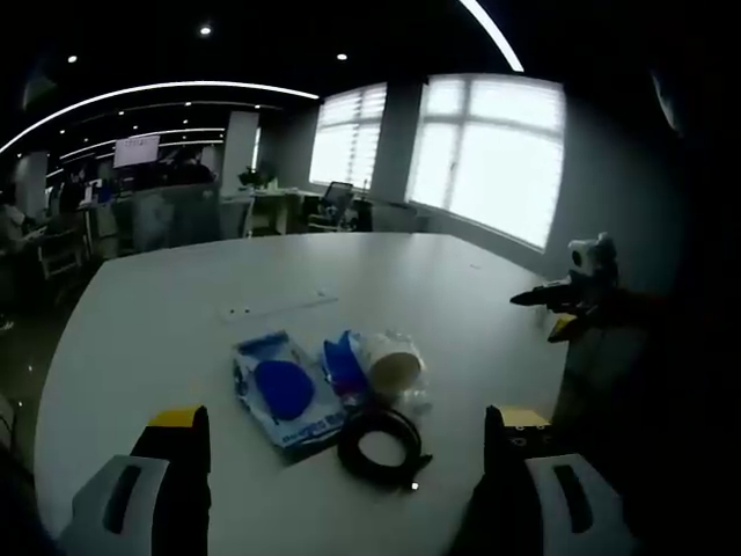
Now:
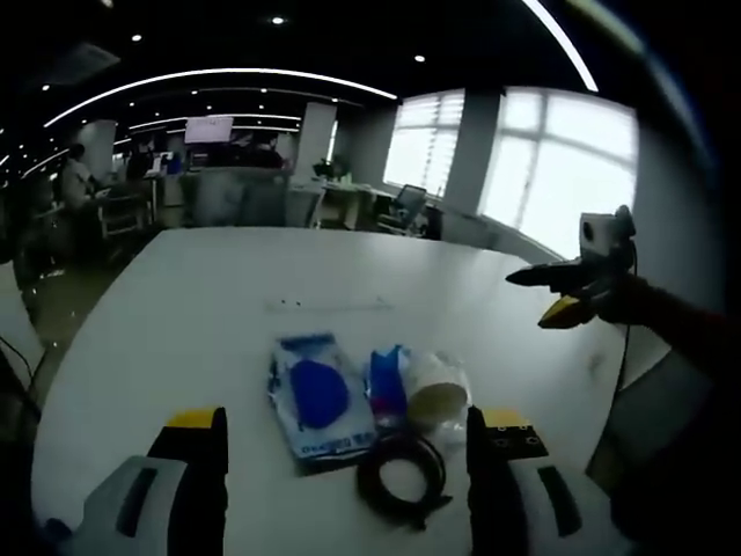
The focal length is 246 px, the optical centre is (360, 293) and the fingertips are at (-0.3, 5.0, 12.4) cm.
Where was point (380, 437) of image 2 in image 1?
[350, 414]
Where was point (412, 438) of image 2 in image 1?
[381, 411]
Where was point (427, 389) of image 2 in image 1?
[381, 363]
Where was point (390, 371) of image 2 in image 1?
[344, 355]
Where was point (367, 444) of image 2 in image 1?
[340, 423]
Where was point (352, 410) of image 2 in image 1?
[319, 396]
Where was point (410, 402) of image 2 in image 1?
[368, 378]
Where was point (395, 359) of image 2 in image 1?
[346, 344]
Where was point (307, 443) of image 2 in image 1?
[286, 433]
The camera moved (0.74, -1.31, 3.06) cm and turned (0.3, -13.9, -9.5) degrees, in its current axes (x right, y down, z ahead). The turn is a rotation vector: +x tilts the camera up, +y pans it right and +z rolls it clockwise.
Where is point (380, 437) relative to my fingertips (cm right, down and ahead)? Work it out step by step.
Same point in image 1: (350, 414)
Lens distortion: too large to triangulate
Depth ≈ 27.1 cm
Right of the camera ≈ 2.5 cm
Down from the camera ≈ 18.1 cm
From the fingertips = (right, down, depth) - fingertips = (2.5, 18.1, 27.1) - (-0.3, 5.0, 12.4) = (2.8, 13.1, 14.7) cm
Would closing now pinch that exact spot? no
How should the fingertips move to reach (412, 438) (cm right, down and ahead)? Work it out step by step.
Same point in image 1: (381, 411)
Lens distortion: too large to triangulate
Depth ≈ 27.1 cm
Right of the camera ≈ 6.7 cm
Down from the camera ≈ 18.6 cm
From the fingertips = (right, down, depth) - fingertips = (6.7, 18.6, 27.1) - (-0.3, 5.0, 12.4) = (7.0, 13.6, 14.7) cm
Would closing now pinch that exact spot? no
